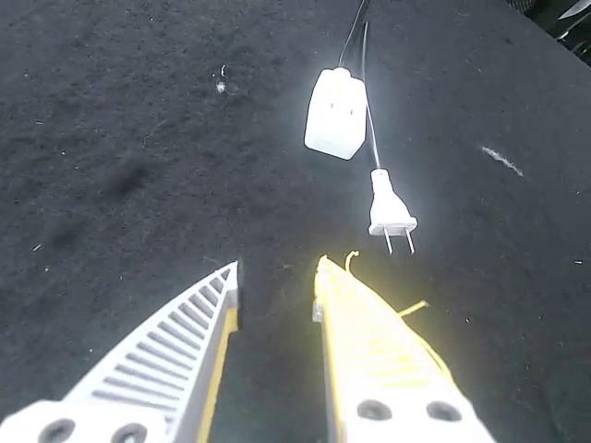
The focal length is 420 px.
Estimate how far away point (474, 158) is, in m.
0.28
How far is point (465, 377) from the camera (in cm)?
20.7
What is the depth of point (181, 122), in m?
0.23
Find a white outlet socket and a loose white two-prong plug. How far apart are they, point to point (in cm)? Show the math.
White outlet socket: at (336, 113), depth: about 23.2 cm
Loose white two-prong plug: at (390, 212), depth: about 22.3 cm
Gap in the image plane: about 6.1 cm
Depth gap = 23.2 - 22.3 = 0.9 cm
Straight-line distance = sqrt(gap in the image plane^2 + depth gap^2) = sqrt(6.1^2 + 0.9^2) = 6.2 cm
